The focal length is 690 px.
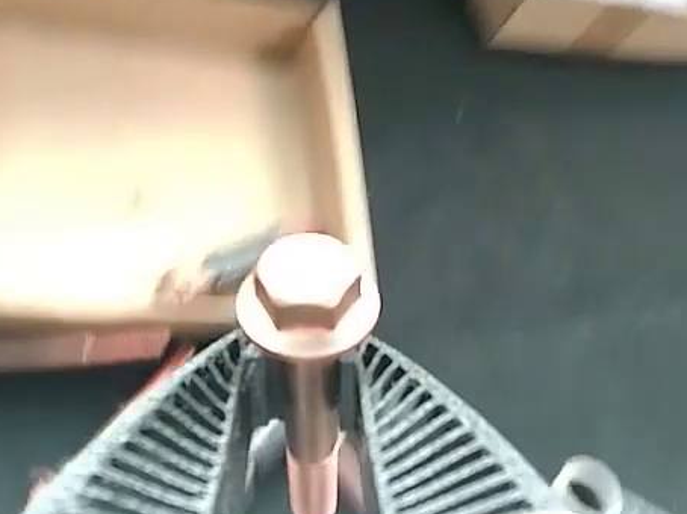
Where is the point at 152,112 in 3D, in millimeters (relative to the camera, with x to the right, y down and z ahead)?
(-87, -66, 314)

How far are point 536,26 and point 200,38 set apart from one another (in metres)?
0.22

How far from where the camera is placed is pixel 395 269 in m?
0.34

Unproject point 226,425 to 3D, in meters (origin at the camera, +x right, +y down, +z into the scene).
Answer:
(-0.017, 0.024, 0.100)

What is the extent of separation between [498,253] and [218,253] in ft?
0.51

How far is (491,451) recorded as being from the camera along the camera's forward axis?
9.2cm

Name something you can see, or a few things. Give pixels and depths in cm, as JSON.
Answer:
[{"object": "bolt", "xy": [306, 313], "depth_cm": 10.7}]

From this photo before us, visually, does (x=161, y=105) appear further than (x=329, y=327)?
Yes

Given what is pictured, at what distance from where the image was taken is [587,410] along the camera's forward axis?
1.132 feet

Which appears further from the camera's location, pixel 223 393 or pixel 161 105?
pixel 161 105

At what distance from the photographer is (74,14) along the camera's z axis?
0.31 m

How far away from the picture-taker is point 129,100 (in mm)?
312

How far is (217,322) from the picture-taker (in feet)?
0.86

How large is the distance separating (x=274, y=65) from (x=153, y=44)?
0.06 metres

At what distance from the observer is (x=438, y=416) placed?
10.2cm

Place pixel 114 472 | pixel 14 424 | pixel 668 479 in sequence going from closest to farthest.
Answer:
pixel 114 472
pixel 14 424
pixel 668 479

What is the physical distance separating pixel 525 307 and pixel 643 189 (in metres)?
0.14

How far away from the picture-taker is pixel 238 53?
34.3 centimetres
